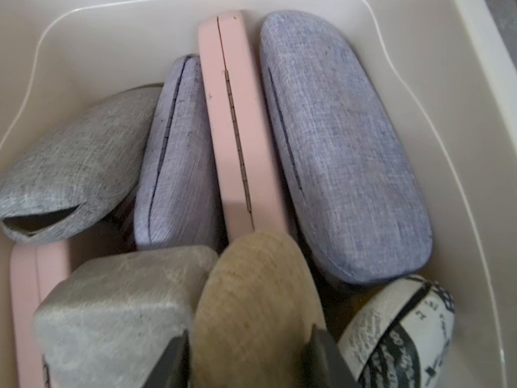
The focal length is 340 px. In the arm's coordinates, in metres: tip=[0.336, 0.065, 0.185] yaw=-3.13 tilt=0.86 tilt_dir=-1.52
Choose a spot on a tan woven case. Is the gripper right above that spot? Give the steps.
Tan woven case: at (253, 281)
Going straight down, the gripper lands at: (239, 356)
Error right in the image ≈ 0.003 m
Error up in the image ≈ 0.018 m
Image right, in the arm's axes = (cos(yaw), sin(yaw)) = (cos(-3.13), sin(-3.13)) = (-1.000, -0.012)
Image up, in the arm's axes = (-sin(yaw), cos(yaw)) = (0.012, -1.000)
Move = error right × image right + error up × image up = 0.003 × (-1.000, -0.012) + 0.018 × (0.012, -1.000) = (-0.003, -0.018) m
Target = tip + move = (0.336, 0.065) + (-0.003, -0.018) = (0.333, 0.047) m
Distance to move = √((-0.003)² + (-0.018)²) = 0.018 m
Lined up (within 0.02 m)? 0.018 < 0.02, so yes
